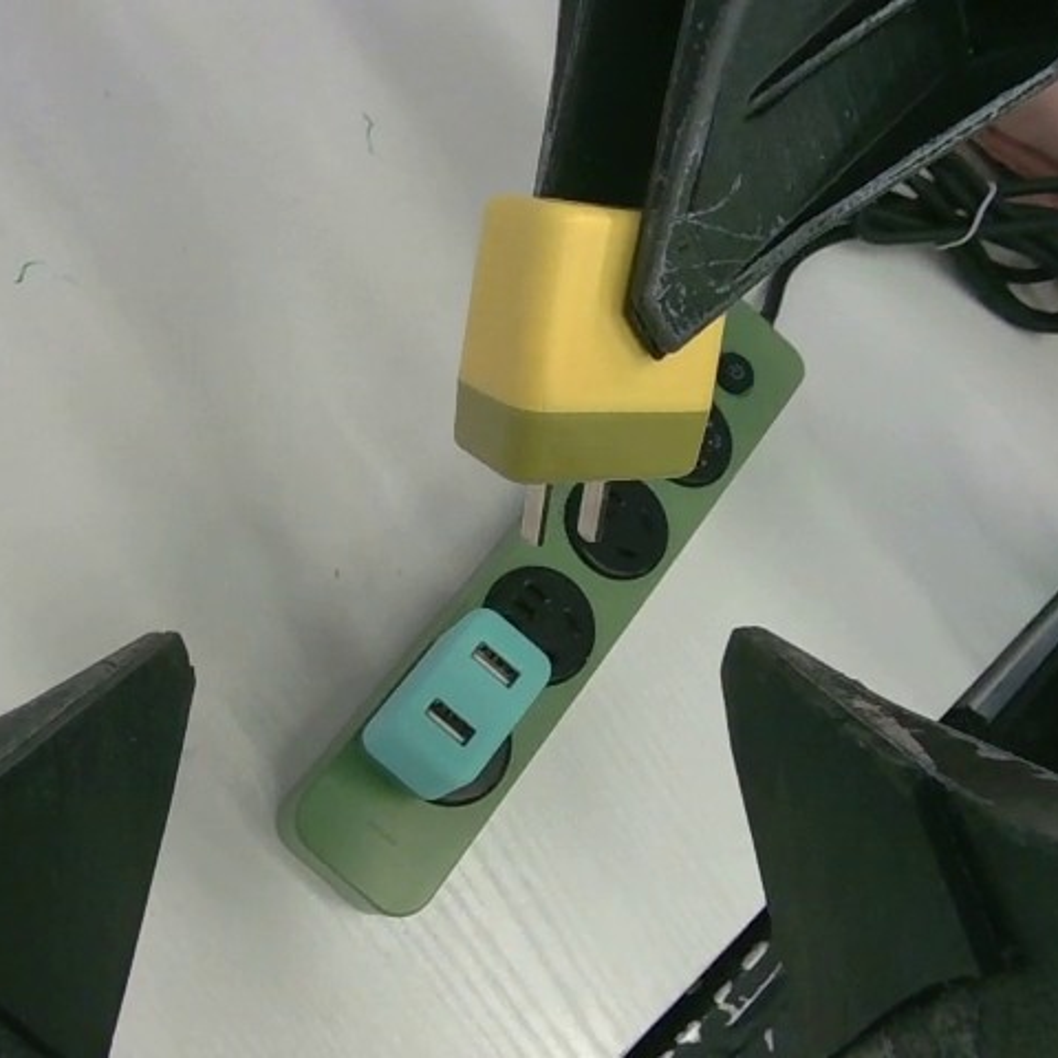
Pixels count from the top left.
If the aim is to nudge the yellow plug at <580, 408> so it ends up nearer the socket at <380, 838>, should the gripper contact the yellow plug at <580, 408> on its right or left side from the camera's perspective?

right

If someone named the wrong side of the socket for the yellow plug at <580, 408> from the camera's view, which side would a correction say: left or right?

right

